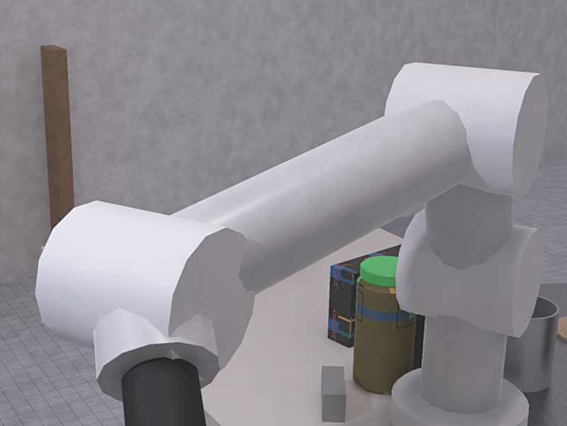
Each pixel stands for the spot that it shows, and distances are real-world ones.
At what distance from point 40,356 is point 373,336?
1963 millimetres

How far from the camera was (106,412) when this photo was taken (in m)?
2.38

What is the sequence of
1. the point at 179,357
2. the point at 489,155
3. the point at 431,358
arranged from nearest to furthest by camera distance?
the point at 179,357
the point at 489,155
the point at 431,358

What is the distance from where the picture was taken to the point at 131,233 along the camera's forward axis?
0.59 m

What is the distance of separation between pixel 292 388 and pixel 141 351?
45.1 centimetres

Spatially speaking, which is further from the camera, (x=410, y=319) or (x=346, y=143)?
(x=410, y=319)

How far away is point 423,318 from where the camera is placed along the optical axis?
1.17m

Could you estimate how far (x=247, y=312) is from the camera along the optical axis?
636 millimetres

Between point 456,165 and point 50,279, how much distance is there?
1.103 feet

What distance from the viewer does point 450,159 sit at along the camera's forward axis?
71.6cm

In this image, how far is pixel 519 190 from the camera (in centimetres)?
74.9

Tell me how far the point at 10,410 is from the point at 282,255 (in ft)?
6.43

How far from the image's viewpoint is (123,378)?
1.858 feet

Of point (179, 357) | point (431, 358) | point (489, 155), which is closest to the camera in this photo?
point (179, 357)

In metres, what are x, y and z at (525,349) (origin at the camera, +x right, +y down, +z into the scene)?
(0.267, 0.151, 0.968)

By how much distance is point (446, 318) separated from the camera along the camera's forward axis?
847 millimetres

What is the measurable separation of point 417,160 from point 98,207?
252 millimetres

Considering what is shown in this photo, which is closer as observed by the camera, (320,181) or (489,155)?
(320,181)

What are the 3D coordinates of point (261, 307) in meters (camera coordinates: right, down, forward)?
(-0.030, 0.129, 1.197)

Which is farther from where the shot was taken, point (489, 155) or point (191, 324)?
point (489, 155)

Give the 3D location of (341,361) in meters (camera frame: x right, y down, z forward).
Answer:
(0.069, 0.177, 1.047)

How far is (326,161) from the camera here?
2.204 ft

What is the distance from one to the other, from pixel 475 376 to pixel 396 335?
116mm
